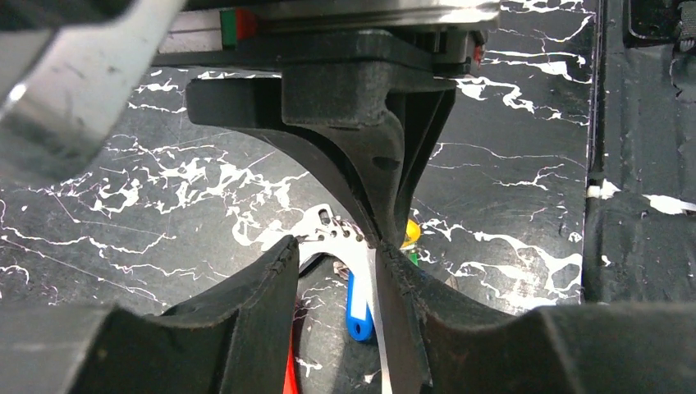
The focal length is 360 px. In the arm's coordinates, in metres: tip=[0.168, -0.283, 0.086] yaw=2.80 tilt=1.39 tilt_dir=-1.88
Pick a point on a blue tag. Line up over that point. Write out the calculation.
Blue tag: pixel (359, 304)
Where the gripper would land: (335, 242)
Gap right in the picture: about 0.002 m
Gap up in the picture: about -0.013 m
Picture right, in the arm's axes = (cos(yaw), sin(yaw)) = (cos(2.80), sin(2.80)) = (-0.942, 0.335)
Picture up, in the arm's axes = (-sin(yaw), cos(yaw)) = (-0.335, -0.942)
Move = gap right * picture right + gap up * picture up = 0.002 * (-0.942, 0.335) + (-0.013) * (-0.335, -0.942) = (0.002, 0.013) m
Goal = tip + move = (0.168, -0.283) + (0.002, 0.013) = (0.170, -0.270) m
Length of the move = sqrt(0.002^2 + 0.013^2) = 0.013 m
Lined up already (within 0.02 m)? 0.013 < 0.02, so yes
